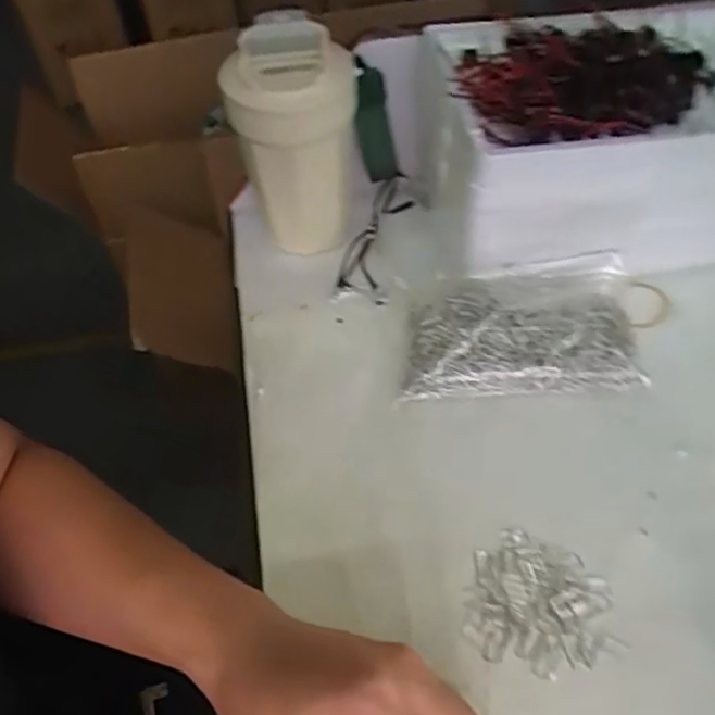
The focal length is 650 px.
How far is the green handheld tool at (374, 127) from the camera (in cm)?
48.2
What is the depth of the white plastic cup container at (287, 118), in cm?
47.0
